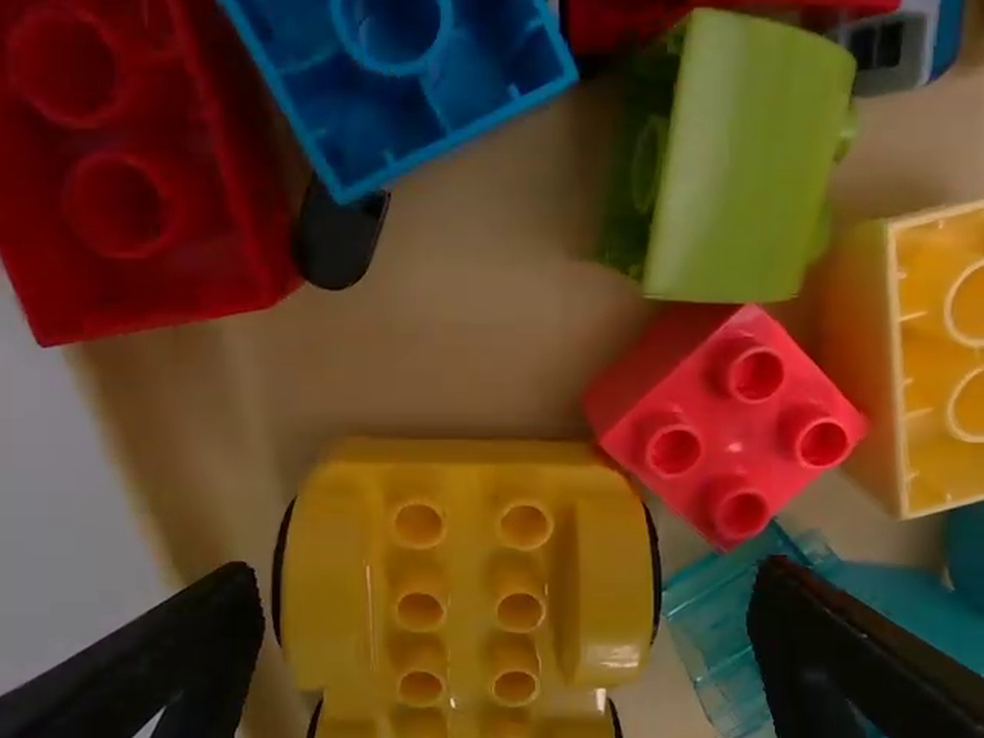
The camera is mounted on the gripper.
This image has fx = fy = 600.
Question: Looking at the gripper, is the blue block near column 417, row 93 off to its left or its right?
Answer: My answer: left.

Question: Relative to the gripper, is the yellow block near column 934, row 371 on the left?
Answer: no

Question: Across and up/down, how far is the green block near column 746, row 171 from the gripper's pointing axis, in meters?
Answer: To center the green block near column 746, row 171 on the tool axis, the gripper moves 0.031 m to the right and 0.062 m up.

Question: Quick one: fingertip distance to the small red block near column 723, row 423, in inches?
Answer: That's about 1.7 in.

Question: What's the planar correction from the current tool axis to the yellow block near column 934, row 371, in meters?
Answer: Go 0.068 m to the right and 0.031 m up.

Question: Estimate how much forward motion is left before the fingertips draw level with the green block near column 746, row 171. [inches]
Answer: 0.4 in in the pointing direction.

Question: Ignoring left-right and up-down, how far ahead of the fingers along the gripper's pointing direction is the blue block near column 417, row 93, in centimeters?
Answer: Still 1.1 cm.

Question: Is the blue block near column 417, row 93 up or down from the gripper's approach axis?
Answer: In the gripper's own frame, the vertical direction toward the blue block near column 417, row 93 is up.

